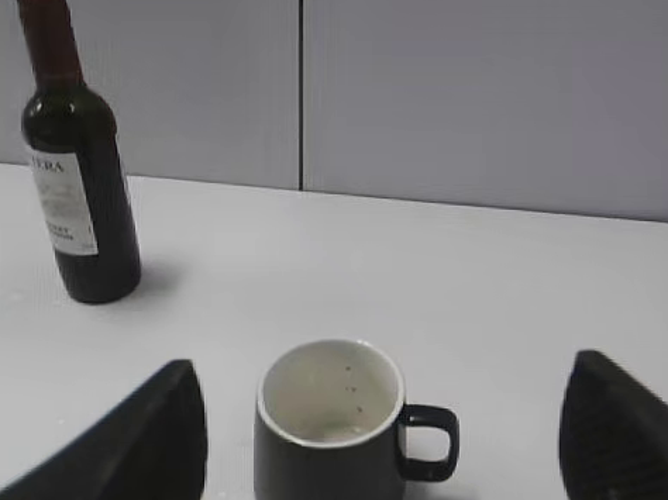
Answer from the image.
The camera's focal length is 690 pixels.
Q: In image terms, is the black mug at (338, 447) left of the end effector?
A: Yes
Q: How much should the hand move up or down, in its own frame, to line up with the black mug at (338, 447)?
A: Down: 15 centimetres
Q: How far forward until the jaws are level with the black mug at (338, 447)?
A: Roughly 17 centimetres
